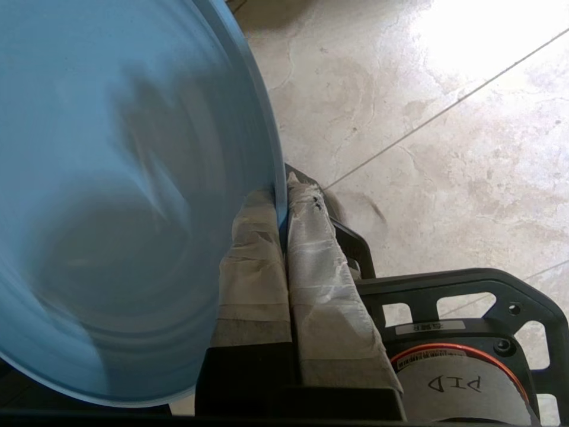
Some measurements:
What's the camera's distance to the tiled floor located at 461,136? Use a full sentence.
From where the picture was taken, the tiled floor located at 461,136 is about 639 millimeters away.
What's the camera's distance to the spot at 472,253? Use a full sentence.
From where the picture was taken, the spot at 472,253 is about 705 millimeters away.
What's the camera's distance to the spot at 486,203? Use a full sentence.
From where the picture was taken, the spot at 486,203 is about 670 millimeters away.
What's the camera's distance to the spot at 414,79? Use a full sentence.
From where the picture was taken, the spot at 414,79 is about 619 millimeters away.
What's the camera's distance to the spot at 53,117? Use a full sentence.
From where the picture was taken, the spot at 53,117 is about 156 millimeters away.
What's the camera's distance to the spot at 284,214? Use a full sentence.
From where the picture was taken, the spot at 284,214 is about 121 millimeters away.
